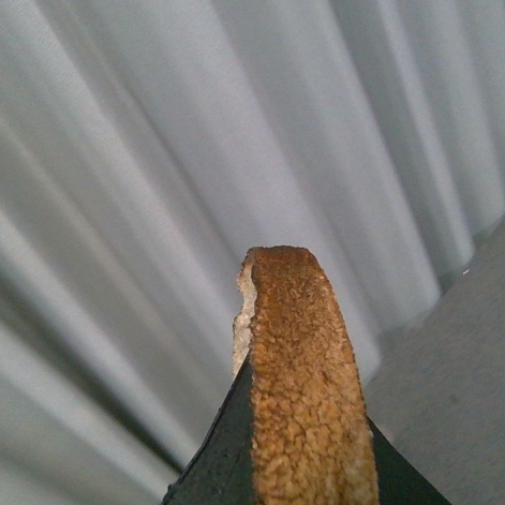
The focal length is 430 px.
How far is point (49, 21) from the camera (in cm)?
34.5
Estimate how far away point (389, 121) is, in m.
0.547
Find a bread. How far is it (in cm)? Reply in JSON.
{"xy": [311, 451], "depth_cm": 6.4}
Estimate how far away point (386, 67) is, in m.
0.513
